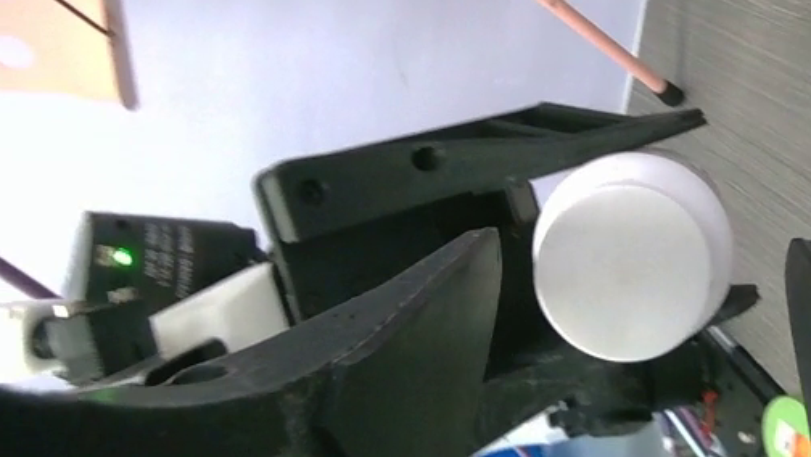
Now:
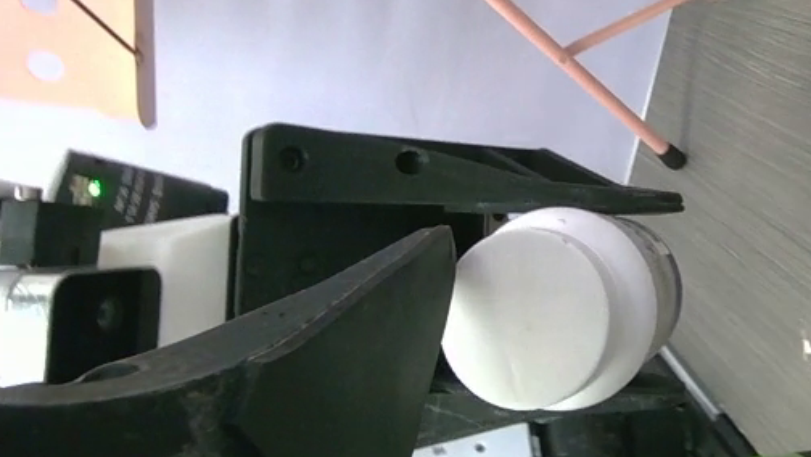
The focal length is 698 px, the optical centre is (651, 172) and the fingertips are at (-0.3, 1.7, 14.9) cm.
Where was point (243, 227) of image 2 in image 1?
[285, 271]
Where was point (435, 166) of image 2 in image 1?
[452, 154]
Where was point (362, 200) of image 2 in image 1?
[390, 210]
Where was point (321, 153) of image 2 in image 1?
[338, 179]
